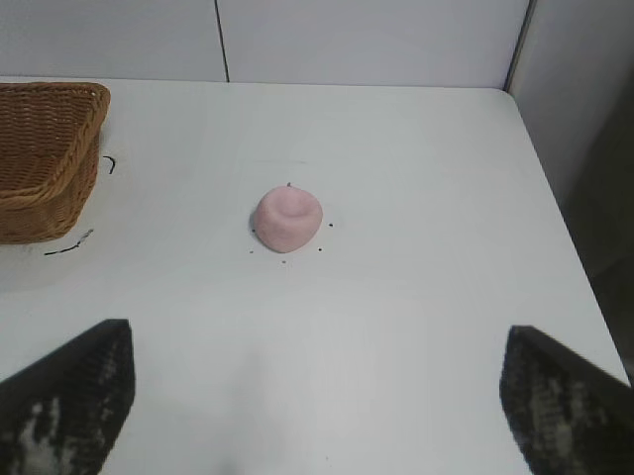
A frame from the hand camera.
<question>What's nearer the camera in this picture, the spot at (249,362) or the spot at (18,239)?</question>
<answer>spot at (249,362)</answer>
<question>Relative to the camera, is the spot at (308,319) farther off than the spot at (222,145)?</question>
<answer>no</answer>
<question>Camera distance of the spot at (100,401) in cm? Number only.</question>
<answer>10.4</answer>
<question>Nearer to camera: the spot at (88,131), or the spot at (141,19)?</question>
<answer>spot at (88,131)</answer>
